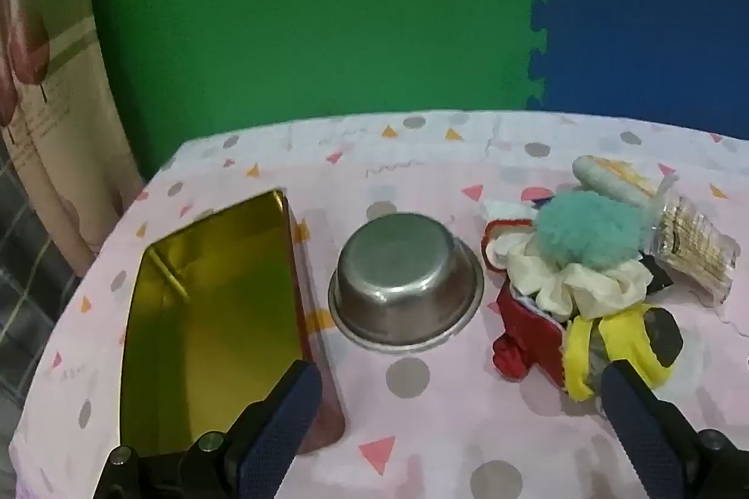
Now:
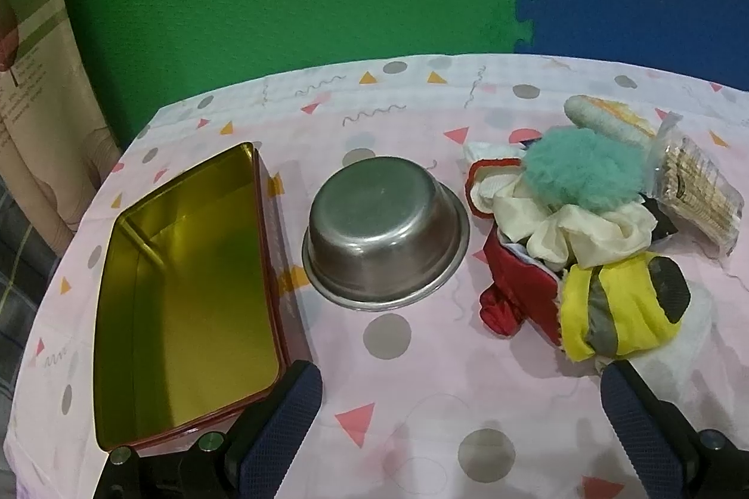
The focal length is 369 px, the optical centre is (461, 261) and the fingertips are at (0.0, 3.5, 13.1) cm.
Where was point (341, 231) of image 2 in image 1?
[367, 280]
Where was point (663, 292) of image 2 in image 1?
[657, 339]
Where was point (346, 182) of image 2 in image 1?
[372, 235]
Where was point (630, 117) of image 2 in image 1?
[632, 177]
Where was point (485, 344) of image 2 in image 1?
[496, 386]
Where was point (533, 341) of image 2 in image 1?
[540, 384]
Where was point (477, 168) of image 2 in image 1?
[492, 227]
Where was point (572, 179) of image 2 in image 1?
[577, 240]
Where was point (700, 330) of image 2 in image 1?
[691, 373]
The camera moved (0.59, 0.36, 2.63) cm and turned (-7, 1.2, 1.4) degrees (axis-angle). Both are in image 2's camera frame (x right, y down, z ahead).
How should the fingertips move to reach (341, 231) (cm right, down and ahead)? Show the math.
In image 1: (367, 280)
Lens distortion: too large to triangulate
Estimated depth ≈ 22.9 cm
Right of the camera ≈ -7.8 cm
Down from the camera ≈ -1.9 cm
Offset = (right, down, depth) − fingertips = (-7.8, -1.9, 22.9) − (0.0, 3.5, 13.1) = (-7.8, -5.4, 9.8) cm
Between the fingers? no
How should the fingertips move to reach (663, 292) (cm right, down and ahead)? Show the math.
In image 1: (657, 339)
Lens distortion: too large to triangulate
Estimated depth ≈ 18.1 cm
Right of the camera ≈ 11.1 cm
Down from the camera ≈ 1.7 cm
Offset = (right, down, depth) − fingertips = (11.1, 1.7, 18.1) − (0.0, 3.5, 13.1) = (11.1, -1.8, 5.0) cm
Between the fingers? no
